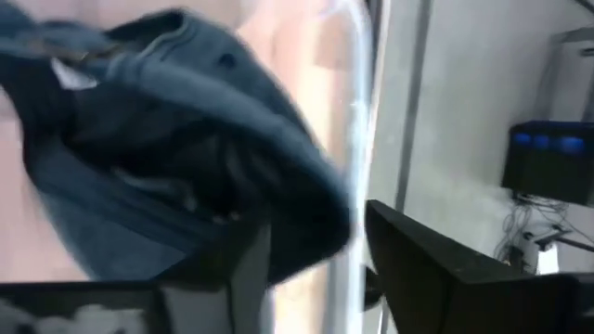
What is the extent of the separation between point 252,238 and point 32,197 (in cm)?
21.9

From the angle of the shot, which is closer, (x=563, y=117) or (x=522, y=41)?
(x=522, y=41)

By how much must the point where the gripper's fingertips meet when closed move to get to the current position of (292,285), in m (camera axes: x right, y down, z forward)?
(-0.015, 0.111, 0.224)

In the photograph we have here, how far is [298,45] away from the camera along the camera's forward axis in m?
0.29

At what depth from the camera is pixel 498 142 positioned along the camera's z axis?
2.06 meters

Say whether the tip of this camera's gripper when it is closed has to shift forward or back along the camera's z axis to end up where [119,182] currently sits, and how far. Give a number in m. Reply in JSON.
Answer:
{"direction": "forward", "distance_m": 0.100}

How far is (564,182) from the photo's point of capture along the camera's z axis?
6.070 feet

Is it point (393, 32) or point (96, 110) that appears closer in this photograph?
point (96, 110)

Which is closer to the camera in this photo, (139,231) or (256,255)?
(256,255)

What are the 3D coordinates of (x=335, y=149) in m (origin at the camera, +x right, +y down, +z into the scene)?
(0.043, -0.020, 0.334)

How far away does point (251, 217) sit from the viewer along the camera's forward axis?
90mm

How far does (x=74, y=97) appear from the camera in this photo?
19.7cm

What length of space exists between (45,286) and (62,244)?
0.24 m

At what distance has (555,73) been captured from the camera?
2270 mm

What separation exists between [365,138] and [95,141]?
0.848 feet

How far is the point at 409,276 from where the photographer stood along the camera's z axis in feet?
0.25

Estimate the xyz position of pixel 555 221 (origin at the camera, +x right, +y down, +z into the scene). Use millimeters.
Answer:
(2196, 455, 2531)

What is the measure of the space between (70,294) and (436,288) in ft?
0.21

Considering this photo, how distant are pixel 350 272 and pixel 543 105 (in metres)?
2.69

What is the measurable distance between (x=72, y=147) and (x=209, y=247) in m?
0.19

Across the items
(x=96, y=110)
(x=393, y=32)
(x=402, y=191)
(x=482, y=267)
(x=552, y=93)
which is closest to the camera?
(x=482, y=267)

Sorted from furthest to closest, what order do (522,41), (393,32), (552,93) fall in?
1. (552,93)
2. (522,41)
3. (393,32)

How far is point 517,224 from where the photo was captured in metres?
2.38

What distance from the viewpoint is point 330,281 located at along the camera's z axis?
0.36 m

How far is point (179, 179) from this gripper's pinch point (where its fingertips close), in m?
0.14

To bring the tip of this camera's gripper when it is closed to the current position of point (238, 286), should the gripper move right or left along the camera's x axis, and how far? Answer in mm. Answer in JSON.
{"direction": "left", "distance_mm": 23}

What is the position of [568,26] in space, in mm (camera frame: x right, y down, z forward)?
(2047, -1063, 2253)
